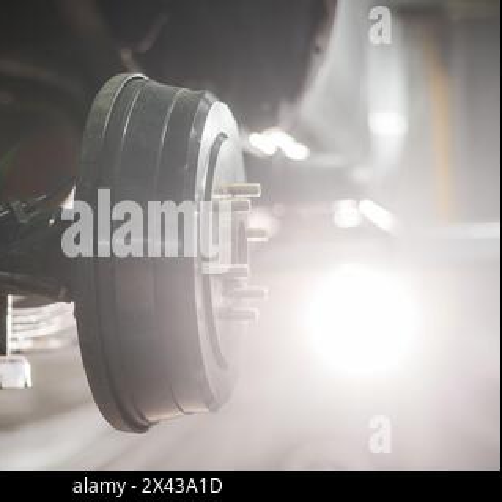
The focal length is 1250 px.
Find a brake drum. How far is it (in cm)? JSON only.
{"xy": [161, 298], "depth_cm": 114.2}
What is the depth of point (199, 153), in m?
1.17
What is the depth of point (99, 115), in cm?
115.6
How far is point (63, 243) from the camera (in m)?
1.18
